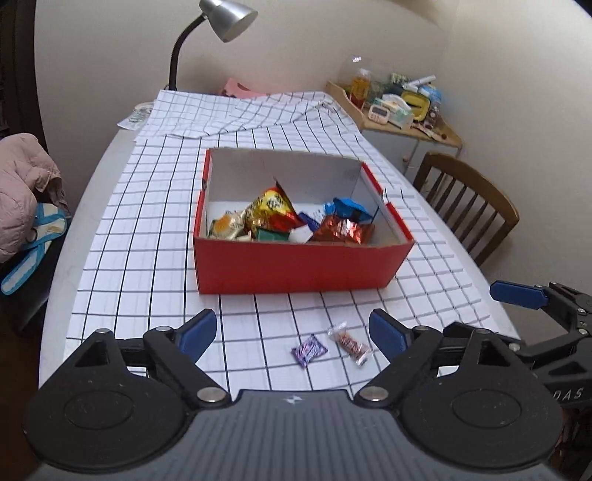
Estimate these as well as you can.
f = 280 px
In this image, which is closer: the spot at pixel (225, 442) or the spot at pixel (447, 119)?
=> the spot at pixel (225, 442)
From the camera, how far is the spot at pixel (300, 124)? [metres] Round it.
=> 0.84m
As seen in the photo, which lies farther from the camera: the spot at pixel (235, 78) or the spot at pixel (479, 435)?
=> the spot at pixel (235, 78)
